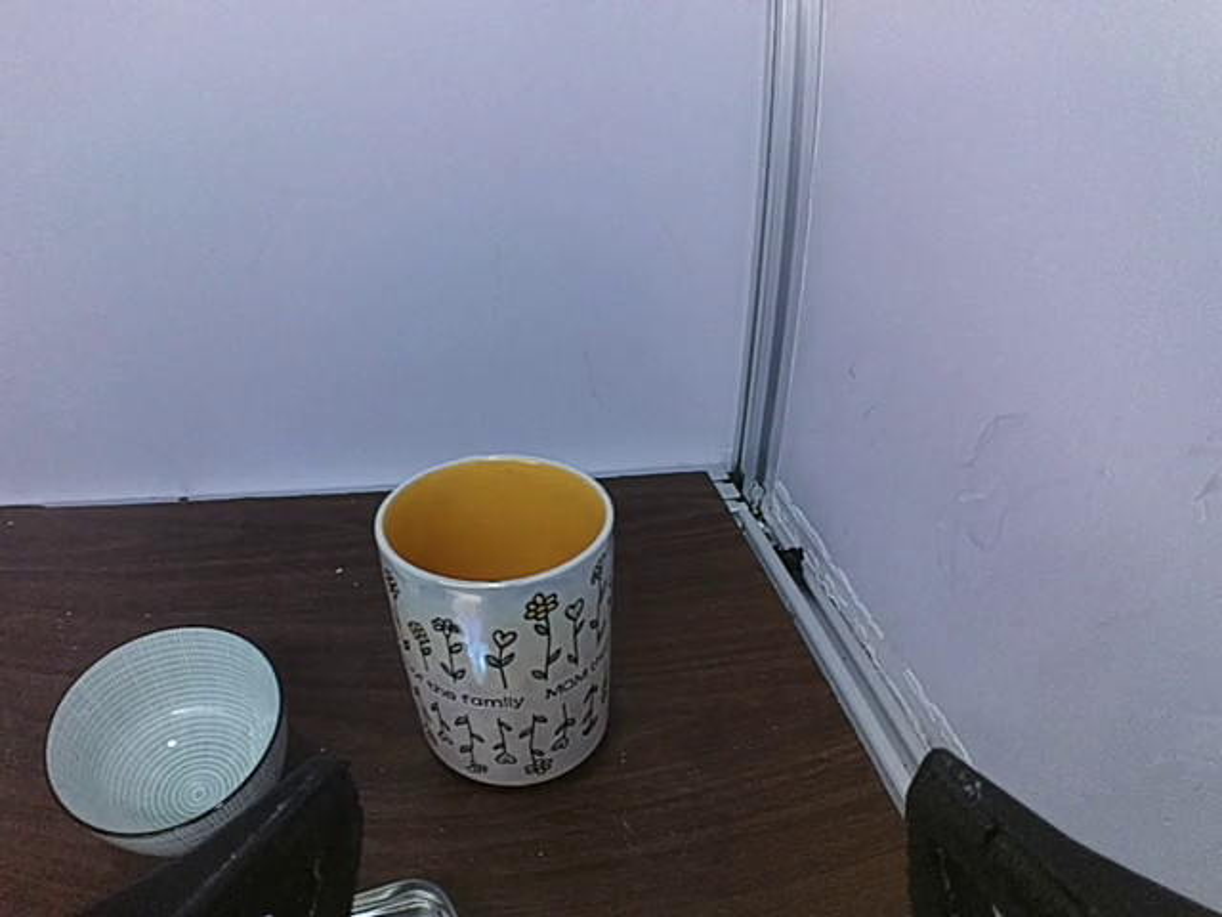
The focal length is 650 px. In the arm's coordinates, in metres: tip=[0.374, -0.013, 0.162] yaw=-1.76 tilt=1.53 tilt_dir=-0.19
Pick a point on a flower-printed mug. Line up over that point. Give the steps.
Flower-printed mug: at (493, 545)
Spot straight below the gripper: below the image
Offset right in the image ≈ -0.057 m
Offset up in the image ≈ 0.170 m
Image right, in the arm's axes = (cos(yaw), sin(yaw)) = (cos(-1.76), sin(-1.76)) = (-0.188, -0.982)
Image up, in the arm's axes = (-sin(yaw), cos(yaw)) = (0.982, -0.188)
Move = offset right × image right + offset up × image up = -0.057 × (-0.188, -0.982) + 0.170 × (0.982, -0.188) = (0.178, 0.024) m
Target = tip + move = (0.374, -0.013) + (0.178, 0.024) = (0.552, 0.011) m
Length of the move = √(0.178² + 0.024²) = 0.180 m
Lined up before moving (within 0.02 m)? 0.180 ≥ 0.02, so no
